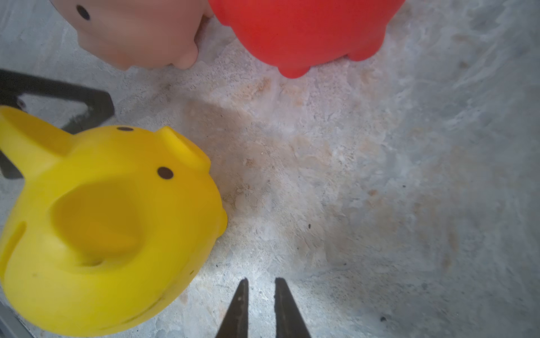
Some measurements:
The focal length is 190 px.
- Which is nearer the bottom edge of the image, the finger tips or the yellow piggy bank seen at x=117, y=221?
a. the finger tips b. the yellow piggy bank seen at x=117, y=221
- a.
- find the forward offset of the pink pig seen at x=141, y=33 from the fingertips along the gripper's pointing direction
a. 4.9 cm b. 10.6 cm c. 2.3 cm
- b.
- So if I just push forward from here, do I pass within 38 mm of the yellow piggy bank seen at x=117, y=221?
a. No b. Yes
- a.
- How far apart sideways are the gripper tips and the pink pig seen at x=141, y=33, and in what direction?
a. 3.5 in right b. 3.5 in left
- b.
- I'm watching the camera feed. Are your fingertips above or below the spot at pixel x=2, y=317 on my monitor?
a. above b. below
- a.
